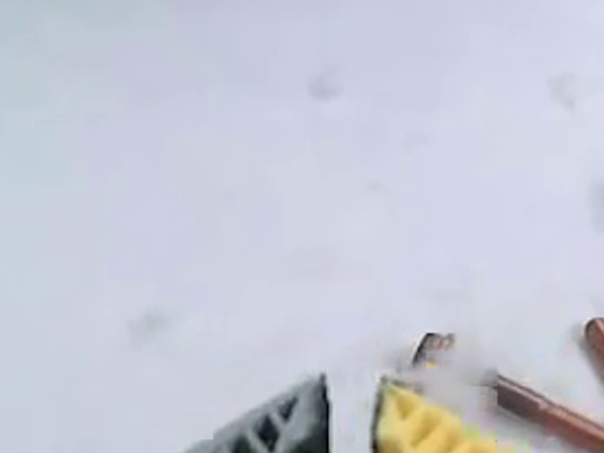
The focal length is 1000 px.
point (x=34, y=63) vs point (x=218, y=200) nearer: point (x=218, y=200)
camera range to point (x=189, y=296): 0.369 meters
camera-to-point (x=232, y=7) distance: 0.494 meters
